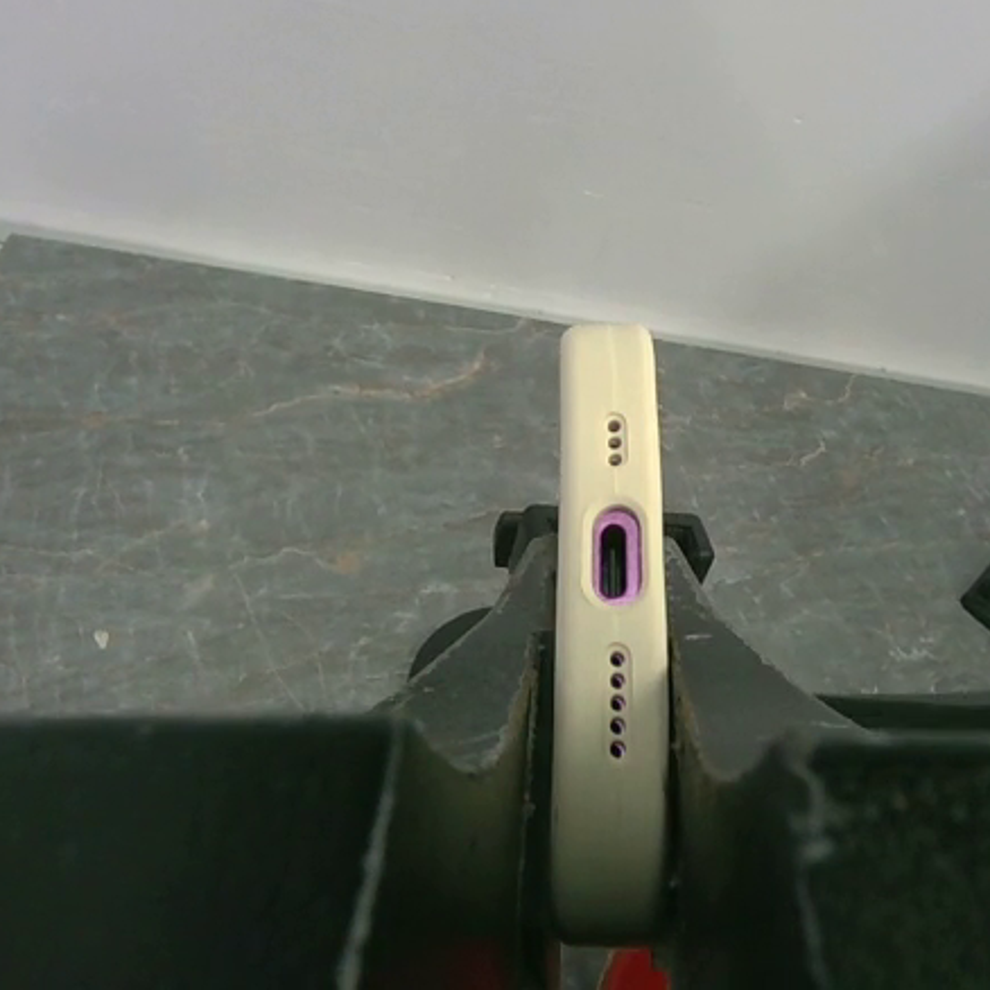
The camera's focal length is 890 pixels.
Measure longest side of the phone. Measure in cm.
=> Approximately 6.9cm
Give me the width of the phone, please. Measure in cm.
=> Approximately 1.1cm
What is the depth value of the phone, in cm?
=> Approximately 9.1cm
